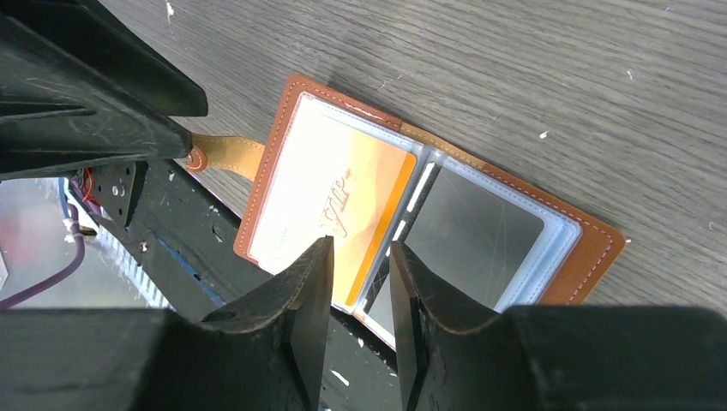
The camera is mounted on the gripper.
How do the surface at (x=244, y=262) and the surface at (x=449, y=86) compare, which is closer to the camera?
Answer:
The surface at (x=449, y=86)
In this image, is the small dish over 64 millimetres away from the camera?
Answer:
The camera can't see the small dish from here.
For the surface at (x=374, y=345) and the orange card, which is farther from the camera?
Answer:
The surface at (x=374, y=345)
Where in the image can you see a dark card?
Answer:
(x=475, y=231)
